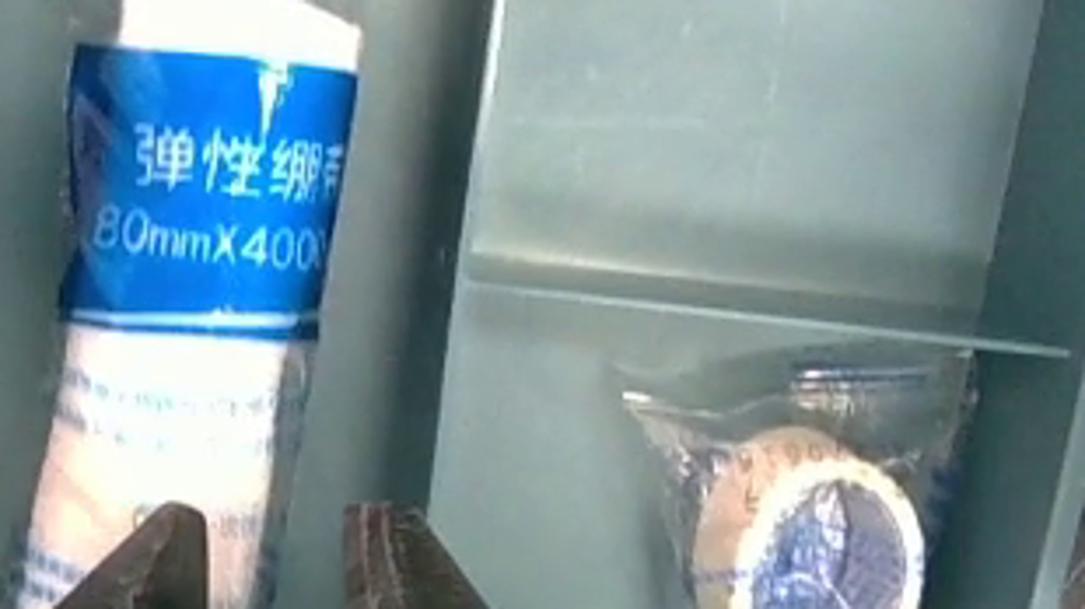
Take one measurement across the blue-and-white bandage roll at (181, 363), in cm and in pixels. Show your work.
Actual span ≈ 2.9 cm
Endpoints: (64, 344), (306, 383)
Span in pixels = √((306 − 64)² + (383 − 344)²) = 245 px
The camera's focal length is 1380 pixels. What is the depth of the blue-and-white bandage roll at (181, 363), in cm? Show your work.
Depth = focal length × actual span / span in pixels = 1380 × 2.9 / 245 = 16.3 cm
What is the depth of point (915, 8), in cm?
17.9
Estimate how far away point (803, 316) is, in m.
0.19
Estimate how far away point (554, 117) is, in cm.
18.3
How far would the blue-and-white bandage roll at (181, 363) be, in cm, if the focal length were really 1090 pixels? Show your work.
Depth = focal length × actual span / span in pixels = 1090 × 2.9 / 245 = 12.9 cm
